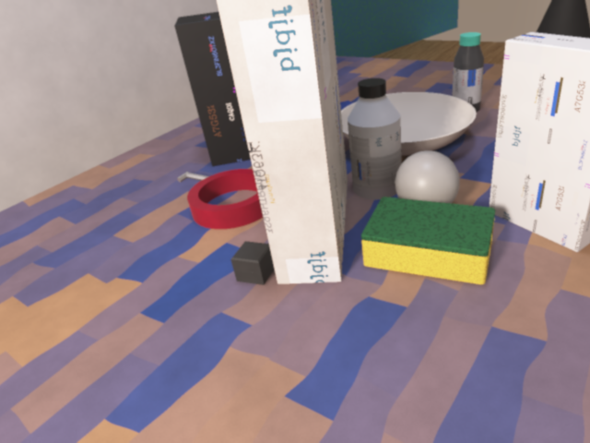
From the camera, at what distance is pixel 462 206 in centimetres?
42.1

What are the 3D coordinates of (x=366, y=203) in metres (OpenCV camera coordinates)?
(0.082, -0.021, 0.521)

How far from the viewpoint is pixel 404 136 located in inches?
25.79

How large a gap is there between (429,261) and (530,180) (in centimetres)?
12.7

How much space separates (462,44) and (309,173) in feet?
1.47

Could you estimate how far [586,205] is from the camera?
371 millimetres

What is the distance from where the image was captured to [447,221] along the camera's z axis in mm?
405

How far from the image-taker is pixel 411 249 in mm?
391

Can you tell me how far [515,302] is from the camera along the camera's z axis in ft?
1.18

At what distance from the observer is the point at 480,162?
564 mm

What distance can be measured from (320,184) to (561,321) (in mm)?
214

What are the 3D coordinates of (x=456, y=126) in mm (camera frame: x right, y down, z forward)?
(227, -133, 626)

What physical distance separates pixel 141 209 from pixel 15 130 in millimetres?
308

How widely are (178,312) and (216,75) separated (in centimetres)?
32.7

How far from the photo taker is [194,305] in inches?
16.45

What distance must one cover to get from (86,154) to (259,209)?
462 mm

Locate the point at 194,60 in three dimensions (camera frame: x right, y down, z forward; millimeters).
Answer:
(-125, -202, 588)

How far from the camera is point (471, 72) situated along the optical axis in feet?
2.20
